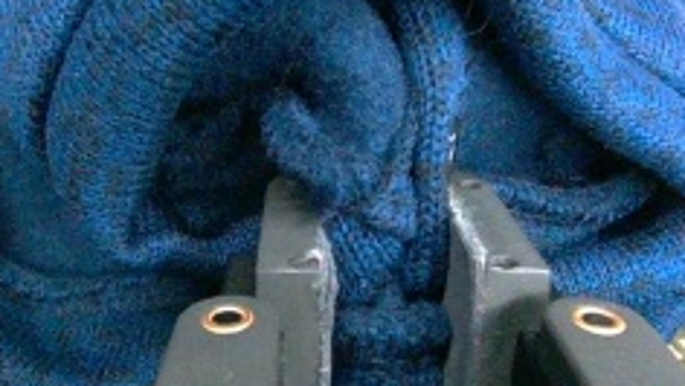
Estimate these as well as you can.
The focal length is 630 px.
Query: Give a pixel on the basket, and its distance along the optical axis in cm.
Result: I can't find the basket in this picture.
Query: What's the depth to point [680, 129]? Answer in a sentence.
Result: In camera coordinates, point [680, 129] has a depth of 9.3 cm.
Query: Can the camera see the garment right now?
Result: yep
